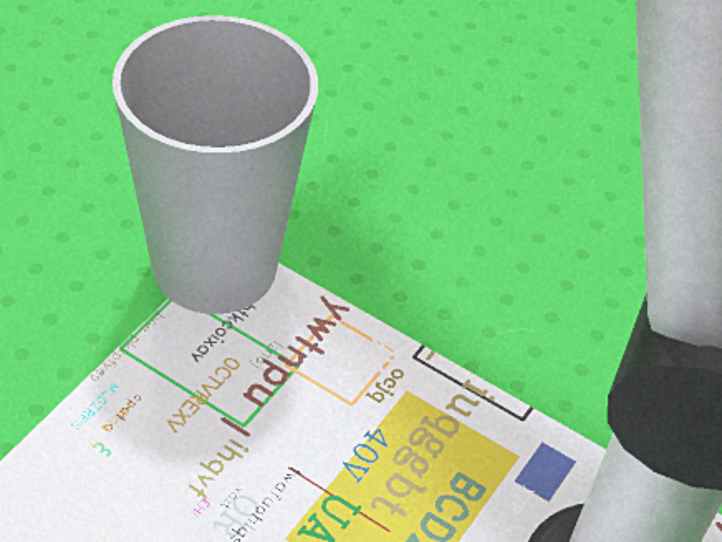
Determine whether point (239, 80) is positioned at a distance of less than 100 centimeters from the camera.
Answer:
Yes
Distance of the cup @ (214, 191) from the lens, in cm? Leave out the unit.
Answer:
54.4
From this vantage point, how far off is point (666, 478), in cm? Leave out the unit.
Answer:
42.3
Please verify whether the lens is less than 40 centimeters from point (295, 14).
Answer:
No
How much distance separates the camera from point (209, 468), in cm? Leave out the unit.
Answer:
56.4
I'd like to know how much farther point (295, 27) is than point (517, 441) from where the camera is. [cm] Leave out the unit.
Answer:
17.1
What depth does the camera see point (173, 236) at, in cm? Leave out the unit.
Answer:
57.5
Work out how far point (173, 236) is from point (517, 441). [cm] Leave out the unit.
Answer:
17.2
